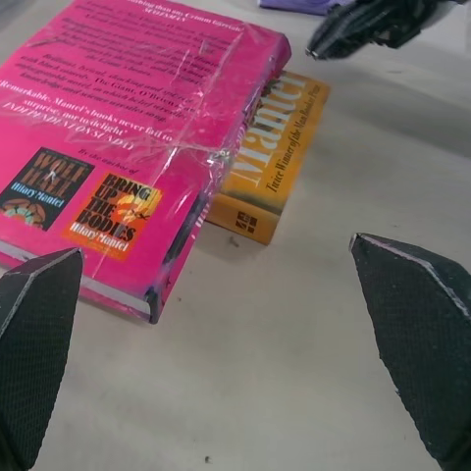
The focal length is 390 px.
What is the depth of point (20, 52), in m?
0.221
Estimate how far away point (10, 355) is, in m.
0.063
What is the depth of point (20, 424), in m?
0.065
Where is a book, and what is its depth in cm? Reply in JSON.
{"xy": [247, 206], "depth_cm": 18.9}
